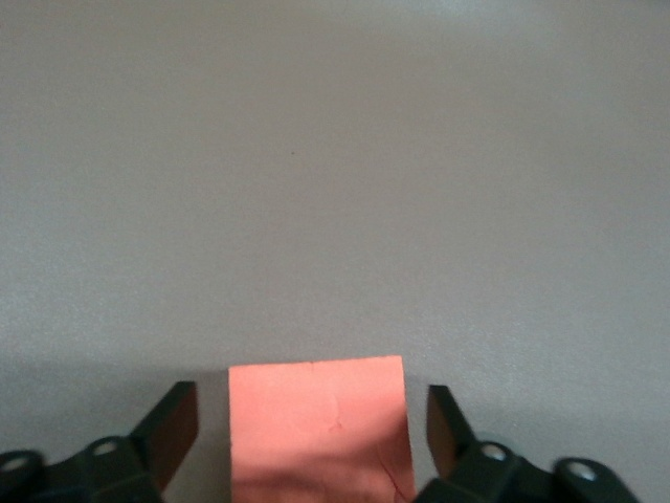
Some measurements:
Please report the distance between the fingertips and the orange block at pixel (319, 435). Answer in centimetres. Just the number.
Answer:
3.9
